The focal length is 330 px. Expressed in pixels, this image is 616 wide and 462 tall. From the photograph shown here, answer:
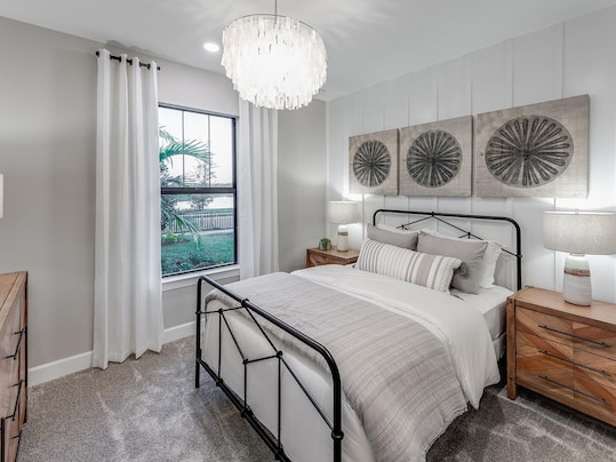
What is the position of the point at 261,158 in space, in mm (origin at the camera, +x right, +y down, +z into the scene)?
(-504, -792, 3608)

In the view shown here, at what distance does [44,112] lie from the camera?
2.53 meters

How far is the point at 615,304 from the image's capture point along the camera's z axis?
204 centimetres

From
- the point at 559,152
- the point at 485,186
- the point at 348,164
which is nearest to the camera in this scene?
the point at 559,152

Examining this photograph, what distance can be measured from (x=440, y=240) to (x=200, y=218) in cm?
240

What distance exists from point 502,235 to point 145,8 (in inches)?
124

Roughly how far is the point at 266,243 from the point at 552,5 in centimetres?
309

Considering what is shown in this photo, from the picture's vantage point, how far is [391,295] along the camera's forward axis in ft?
7.14

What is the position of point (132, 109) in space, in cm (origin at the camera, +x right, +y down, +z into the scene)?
(-147, -102, 283)

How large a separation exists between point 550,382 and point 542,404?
256mm

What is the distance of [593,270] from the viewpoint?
219 centimetres

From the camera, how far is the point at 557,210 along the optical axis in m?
2.36

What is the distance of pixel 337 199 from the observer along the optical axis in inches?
165

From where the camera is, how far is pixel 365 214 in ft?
12.5

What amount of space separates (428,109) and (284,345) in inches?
103

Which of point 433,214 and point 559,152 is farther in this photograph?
point 433,214

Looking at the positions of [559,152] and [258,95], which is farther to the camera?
[559,152]

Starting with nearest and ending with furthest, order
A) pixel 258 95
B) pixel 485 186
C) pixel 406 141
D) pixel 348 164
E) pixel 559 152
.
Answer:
pixel 258 95
pixel 559 152
pixel 485 186
pixel 406 141
pixel 348 164

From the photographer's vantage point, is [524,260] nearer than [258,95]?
No

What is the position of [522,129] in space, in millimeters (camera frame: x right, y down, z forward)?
(1661, -781, 2462)

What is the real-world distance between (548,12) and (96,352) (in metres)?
4.23

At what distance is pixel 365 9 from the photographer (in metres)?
2.22

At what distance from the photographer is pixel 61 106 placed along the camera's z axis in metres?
2.59
